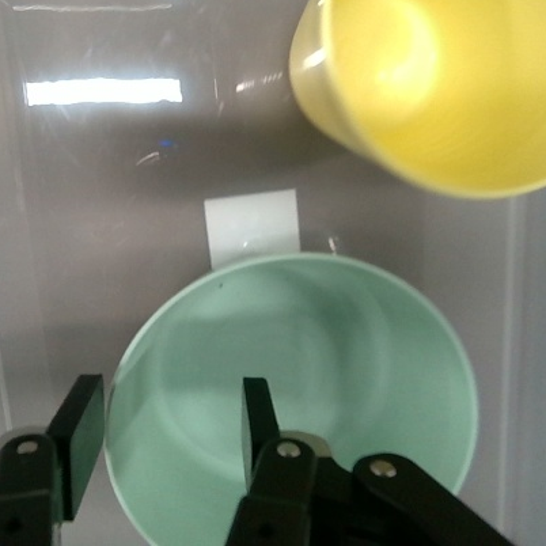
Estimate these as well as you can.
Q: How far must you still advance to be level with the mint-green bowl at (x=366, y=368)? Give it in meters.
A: about 0.05 meters
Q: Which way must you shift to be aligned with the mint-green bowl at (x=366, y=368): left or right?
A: right
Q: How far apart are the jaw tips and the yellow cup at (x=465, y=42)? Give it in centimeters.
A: about 16 centimeters
